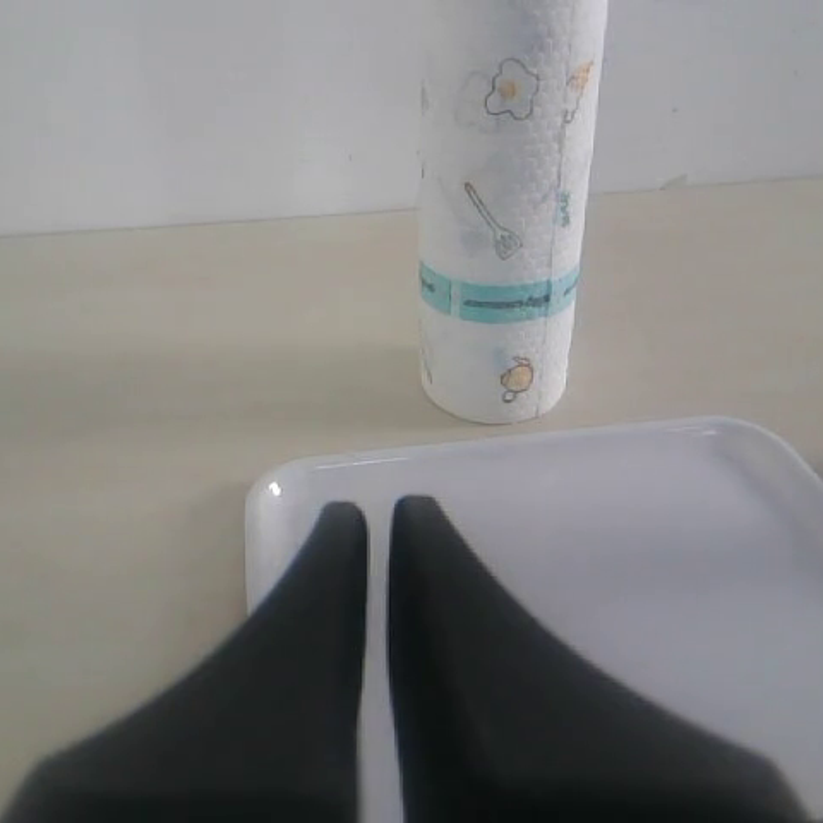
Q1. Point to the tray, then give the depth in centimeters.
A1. <655, 568>, 35.7 centimeters

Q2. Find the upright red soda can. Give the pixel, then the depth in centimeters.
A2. There isn't an upright red soda can in this view.

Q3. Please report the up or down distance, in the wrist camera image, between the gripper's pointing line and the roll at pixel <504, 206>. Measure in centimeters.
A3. Around 0.9 centimeters up, I think.

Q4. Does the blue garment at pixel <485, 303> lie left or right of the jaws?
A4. I can't answer that: there isn't a blue garment in the photo.

